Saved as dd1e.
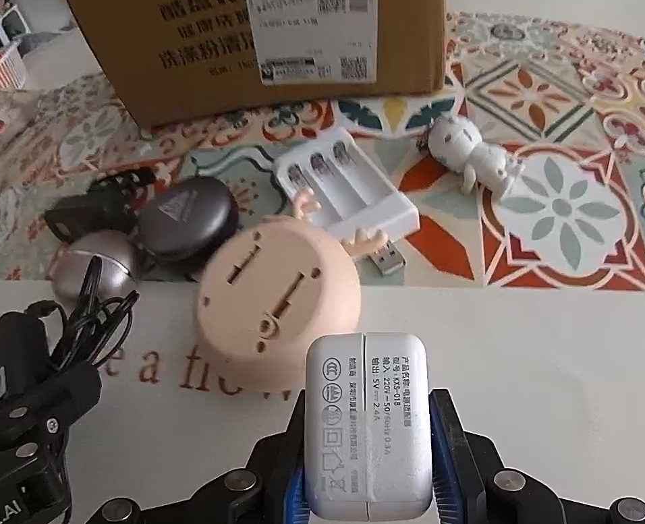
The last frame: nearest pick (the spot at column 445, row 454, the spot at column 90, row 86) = the spot at column 445, row 454
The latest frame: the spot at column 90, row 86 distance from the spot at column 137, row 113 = 20.6 centimetres
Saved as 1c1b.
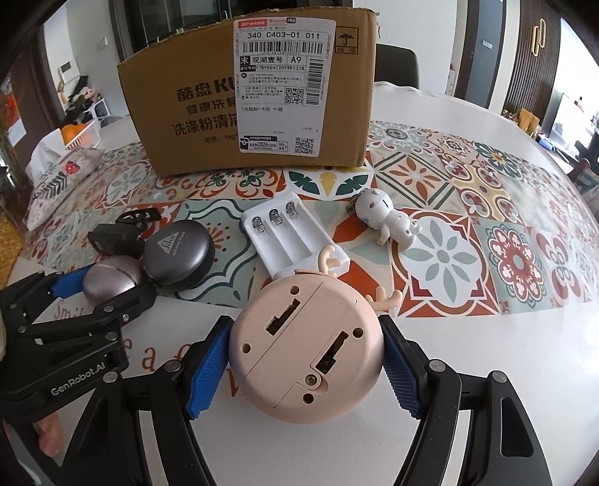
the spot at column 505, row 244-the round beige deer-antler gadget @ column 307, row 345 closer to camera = the round beige deer-antler gadget @ column 307, row 345
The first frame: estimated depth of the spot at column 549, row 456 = 13.2 centimetres
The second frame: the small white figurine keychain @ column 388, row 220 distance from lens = 15.5 centimetres
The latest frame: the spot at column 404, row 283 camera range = 14.5 centimetres
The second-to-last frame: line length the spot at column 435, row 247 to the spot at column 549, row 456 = 10.9 centimetres
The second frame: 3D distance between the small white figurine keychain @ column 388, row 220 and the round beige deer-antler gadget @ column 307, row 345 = 10.6 centimetres
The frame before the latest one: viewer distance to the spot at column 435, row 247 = 19.3 centimetres
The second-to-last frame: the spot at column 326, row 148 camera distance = 22.5 centimetres
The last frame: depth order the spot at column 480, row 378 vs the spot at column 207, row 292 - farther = the spot at column 207, row 292
